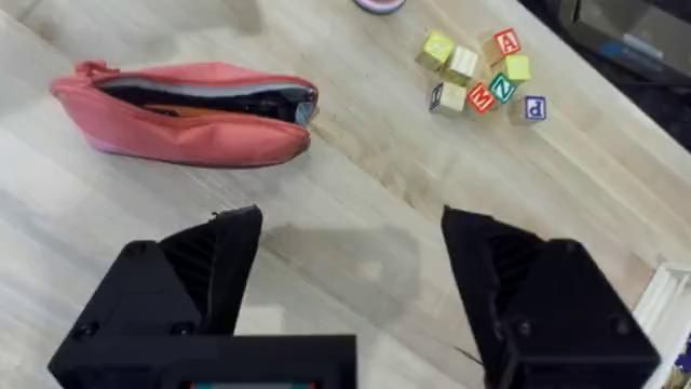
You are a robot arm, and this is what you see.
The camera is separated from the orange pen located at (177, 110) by 35.1 centimeters.
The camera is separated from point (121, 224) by 40.1 centimeters.
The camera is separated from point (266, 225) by 43.2 centimeters.
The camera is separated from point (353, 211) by 45.4 centimeters.
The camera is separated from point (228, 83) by 35.5 centimeters.
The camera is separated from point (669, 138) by 56.1 centimeters.
